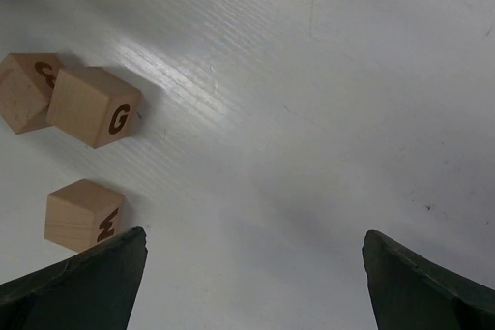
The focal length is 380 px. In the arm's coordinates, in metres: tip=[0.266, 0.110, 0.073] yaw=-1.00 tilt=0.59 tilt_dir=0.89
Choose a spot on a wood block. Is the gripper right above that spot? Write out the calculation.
Wood block: at (92, 107)
Spot straight below the gripper: (282, 188)
Error right in the picture ~ -0.088 m
Error up in the picture ~ 0.046 m
Picture right, in the arm's axes = (cos(yaw), sin(yaw)) = (cos(-1.00), sin(-1.00)) = (0.540, -0.841)
Picture up, in the arm's axes = (-sin(yaw), cos(yaw)) = (0.841, 0.540)
Move = error right * picture right + error up * picture up = -0.088 * (0.540, -0.841) + 0.046 * (0.841, 0.540) = (-0.009, 0.099) m
Target = tip + move = (0.266, 0.110) + (-0.009, 0.099) = (0.257, 0.209) m
Length of the move = sqrt((-0.009)**2 + 0.099**2) = 0.099 m
Lined up (within 0.02 m)? 0.099 >= 0.02, so no
